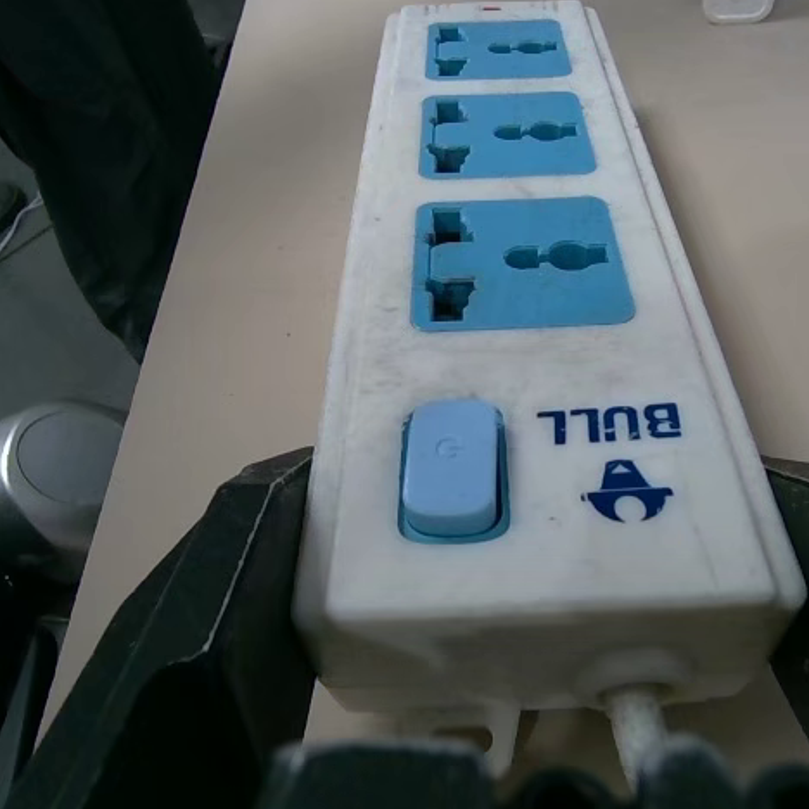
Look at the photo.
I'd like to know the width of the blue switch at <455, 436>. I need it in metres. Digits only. 0.011
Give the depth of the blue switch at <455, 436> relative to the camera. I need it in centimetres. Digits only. 8.0
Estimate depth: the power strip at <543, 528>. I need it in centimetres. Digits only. 7.5
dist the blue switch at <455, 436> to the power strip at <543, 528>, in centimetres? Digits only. 1.5
